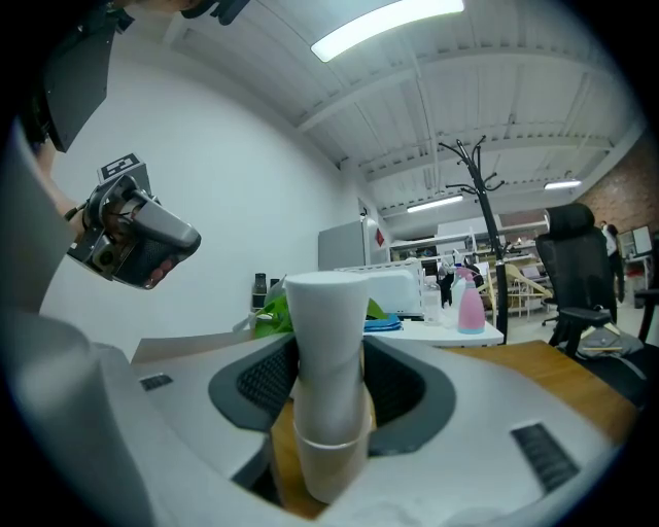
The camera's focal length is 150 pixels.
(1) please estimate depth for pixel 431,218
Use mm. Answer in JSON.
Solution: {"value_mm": 3144}
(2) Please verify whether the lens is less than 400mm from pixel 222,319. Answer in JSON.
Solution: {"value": false}
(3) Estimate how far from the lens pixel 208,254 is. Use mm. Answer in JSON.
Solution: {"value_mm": 717}
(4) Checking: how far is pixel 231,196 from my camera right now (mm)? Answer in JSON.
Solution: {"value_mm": 843}
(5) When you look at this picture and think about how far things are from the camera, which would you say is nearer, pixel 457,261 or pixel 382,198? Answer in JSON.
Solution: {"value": "pixel 457,261"}
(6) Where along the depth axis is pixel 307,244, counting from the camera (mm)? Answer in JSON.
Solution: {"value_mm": 1384}
